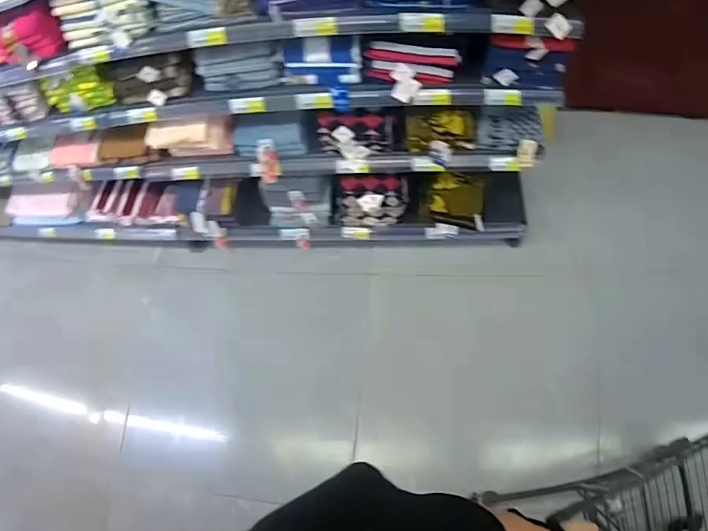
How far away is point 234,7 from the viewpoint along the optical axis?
2.899 ft

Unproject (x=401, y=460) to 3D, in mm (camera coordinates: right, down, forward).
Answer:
(167, 627, 1467)

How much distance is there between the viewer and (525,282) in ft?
5.236

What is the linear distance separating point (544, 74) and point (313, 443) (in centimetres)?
128.1

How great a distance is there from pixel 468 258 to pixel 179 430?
1.201 m

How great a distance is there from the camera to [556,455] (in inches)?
55.74

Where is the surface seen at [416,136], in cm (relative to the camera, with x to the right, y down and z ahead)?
(16.5, -32.3, 119.7)

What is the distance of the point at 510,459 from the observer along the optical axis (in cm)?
144.2

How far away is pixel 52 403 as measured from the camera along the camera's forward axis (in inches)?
63.49

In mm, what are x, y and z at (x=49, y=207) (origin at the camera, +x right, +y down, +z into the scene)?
(-1216, -211, 1657)

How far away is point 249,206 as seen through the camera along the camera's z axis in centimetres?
172.7

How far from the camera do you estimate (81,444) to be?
1524mm

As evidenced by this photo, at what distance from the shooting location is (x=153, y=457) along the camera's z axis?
59.87 inches

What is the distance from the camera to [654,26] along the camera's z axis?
5.737 feet

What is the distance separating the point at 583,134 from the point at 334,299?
3.391 ft
